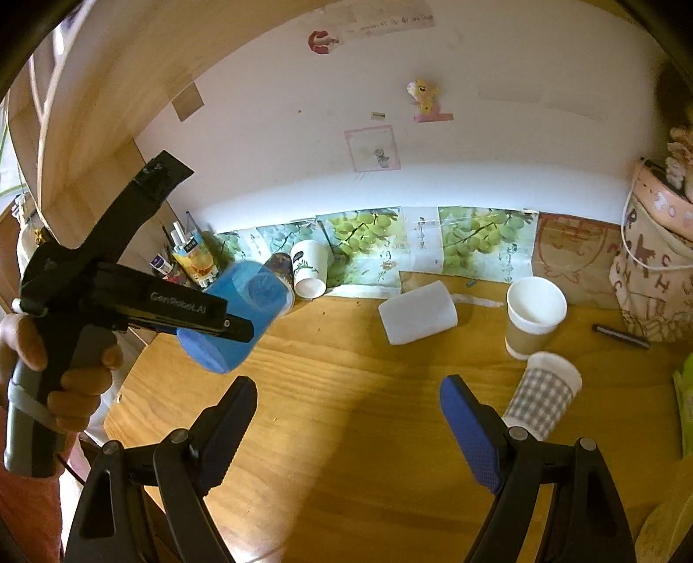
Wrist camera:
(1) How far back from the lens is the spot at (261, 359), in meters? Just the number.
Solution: 0.397
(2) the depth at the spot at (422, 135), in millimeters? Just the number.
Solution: 314
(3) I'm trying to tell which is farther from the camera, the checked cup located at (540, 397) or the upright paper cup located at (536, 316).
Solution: upright paper cup
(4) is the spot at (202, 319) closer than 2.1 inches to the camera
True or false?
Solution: false
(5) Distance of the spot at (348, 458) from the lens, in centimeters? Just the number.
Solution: 25.1
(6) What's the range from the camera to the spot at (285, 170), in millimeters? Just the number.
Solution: 425
